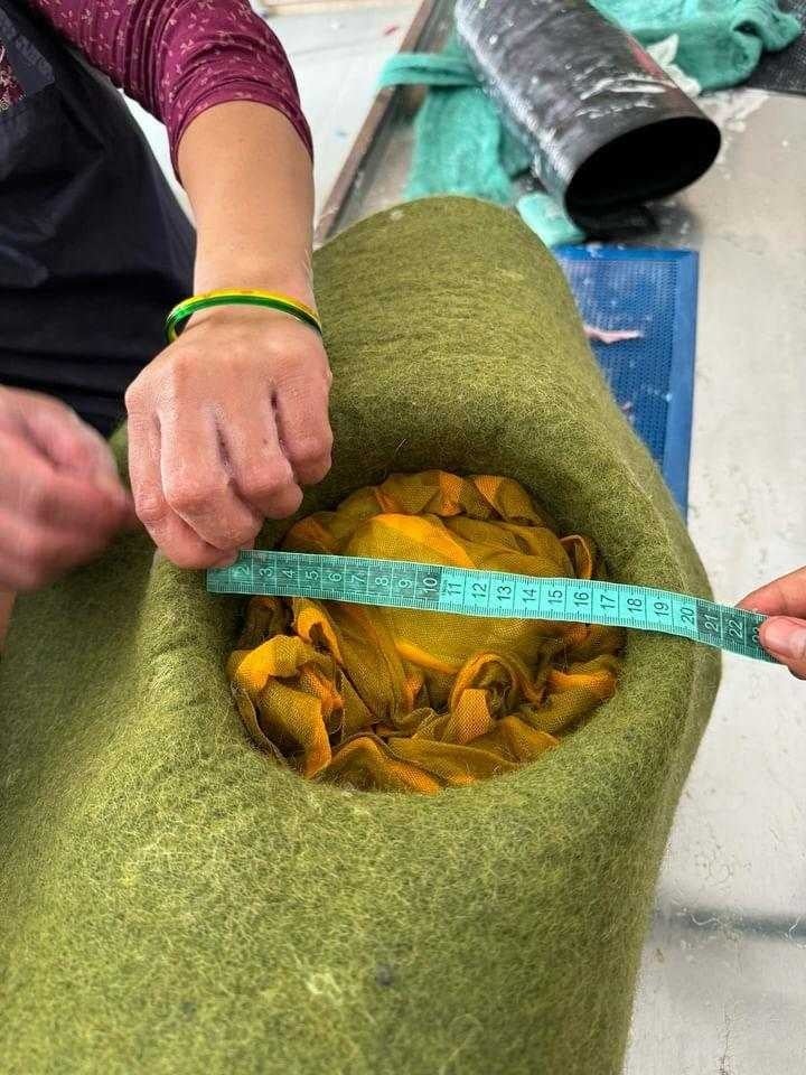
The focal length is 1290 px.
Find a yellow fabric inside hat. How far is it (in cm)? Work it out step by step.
Pixel: (416, 656)
Edge pixels: (242, 713), (601, 576)
Span in the image = √((601 − 242)² + (713 − 576)²) = 384 px
Real span ≈ 16.2 cm
Distance from the camera = focal length × real span / span in the image = 1290 × 16.2 / 384 = 54.4 cm
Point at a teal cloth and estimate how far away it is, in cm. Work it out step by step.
Pixel: (457, 129)
Edge pixels: (416, 53), (497, 203)
Span in the image = √((497 − 416)² + (203 − 53)²) = 170 px
Real span ≈ 16.6 cm
Distance from the camera = focal length × real span / span in the image = 1290 × 16.6 / 170 = 126.0 cm
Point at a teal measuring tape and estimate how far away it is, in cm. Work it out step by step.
Pixel: (489, 596)
Edge pixels: (212, 569), (758, 623)
Span in the image = √((758 − 212)² + (623 − 569)²) = 549 px
Real span ≈ 22.6 cm
Distance from the camera = focal length × real span / span in the image = 1290 × 22.6 / 549 = 53.1 cm
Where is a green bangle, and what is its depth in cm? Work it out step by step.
Pixel: (237, 300)
Edge pixels: (170, 311), (308, 306)
Span in the image = √((308 − 170)² + (311 − 306)²) = 138 px
Real span ≈ 5.8 cm
Distance from the camera = focal length × real span / span in the image = 1290 × 5.8 / 138 = 54.2 cm
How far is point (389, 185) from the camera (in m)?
1.261
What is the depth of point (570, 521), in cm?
57.4
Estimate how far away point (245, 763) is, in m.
0.476
